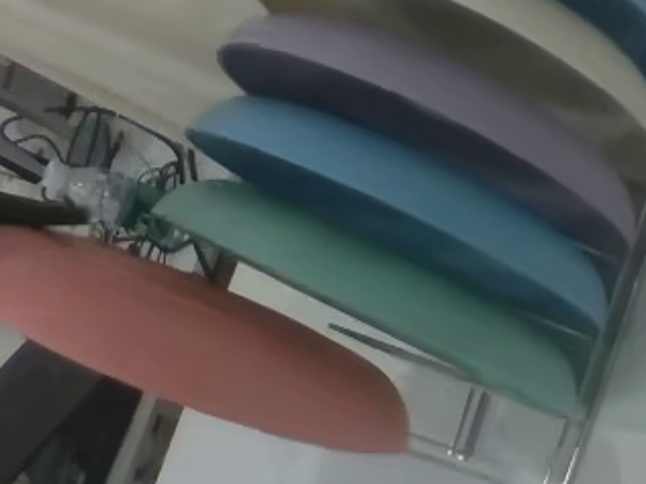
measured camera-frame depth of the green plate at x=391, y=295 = 388 millimeters
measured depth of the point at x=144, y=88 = 1030 millimeters
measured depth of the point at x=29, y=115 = 2209 millimeters
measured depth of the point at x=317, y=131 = 392 millimeters
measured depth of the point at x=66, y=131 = 2234 millimeters
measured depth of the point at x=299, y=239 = 396 millimeters
